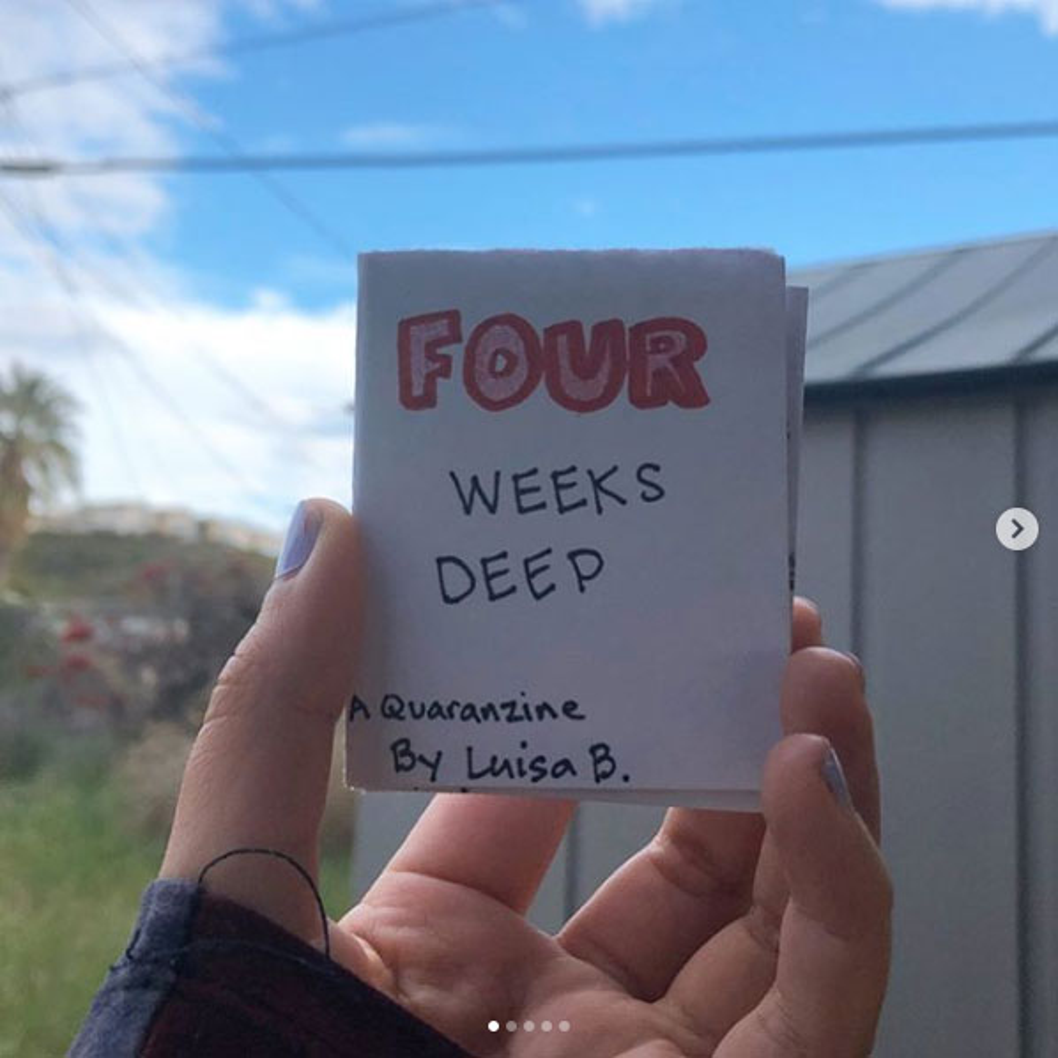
> I'm curious how wide the folded paper booklet is.
Best guess: 0.058 meters.
